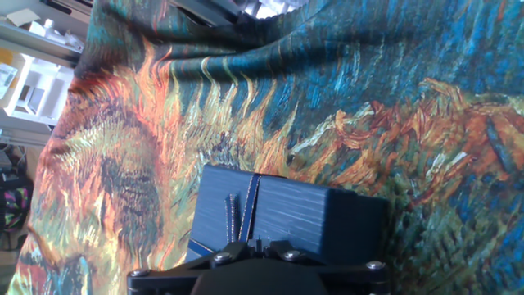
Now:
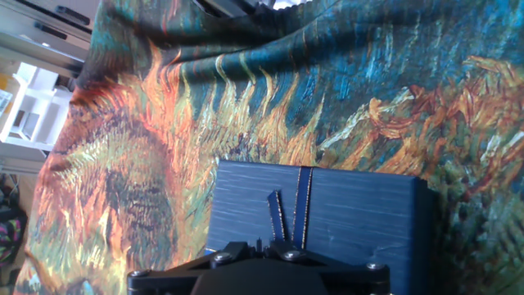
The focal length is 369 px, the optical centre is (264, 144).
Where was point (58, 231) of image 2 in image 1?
[58, 209]
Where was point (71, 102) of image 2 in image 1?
[69, 90]
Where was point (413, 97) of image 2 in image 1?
[373, 112]
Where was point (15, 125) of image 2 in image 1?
[20, 99]
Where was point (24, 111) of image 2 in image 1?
[29, 85]
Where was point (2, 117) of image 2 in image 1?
[8, 92]
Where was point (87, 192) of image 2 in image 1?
[84, 176]
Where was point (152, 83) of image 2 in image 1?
[145, 76]
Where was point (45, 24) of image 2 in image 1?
[50, 0]
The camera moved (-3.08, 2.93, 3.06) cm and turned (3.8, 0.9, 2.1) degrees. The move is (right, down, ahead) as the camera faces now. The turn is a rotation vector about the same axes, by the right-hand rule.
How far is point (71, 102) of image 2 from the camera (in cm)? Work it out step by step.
Same point in image 1: (69, 90)
Lens distortion: small
Without the rotation = (69, 90) rotated by (-3.8, -0.9, -2.1) degrees = (61, 122)
Disparity in y = 122 − 102 = 20 px
Pixels from centre = 122 − 144 = -22 px
Depth = (focal length × move down − pixels from centre × move ahead) ÷ disparity = (369 × 2.93 − (-22) × 3.06) ÷ 20 = (1081.17 − (-67.32)) ÷ 20 = 1148.49 ÷ 20 = 57.4 cm
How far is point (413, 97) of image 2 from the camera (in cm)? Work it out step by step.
Same point in image 1: (373, 112)
Lens distortion: small
Without the rotation = (373, 112) rotated by (-3.8, -0.9, -2.1) degrees = (366, 133)
Disparity in x = 366 − 413 = -47 px
Pixels from centre = 366 − 264 = 102 px
Depth = (focal length × move right − pixels from centre × move ahead) ÷ disparity = (369 × (-3.08) − 102 × 3.06) ÷ (-47) = (-1136.52 − 312.12) ÷ (-47) = -1448.64 ÷ (-47) = 30.8 cm
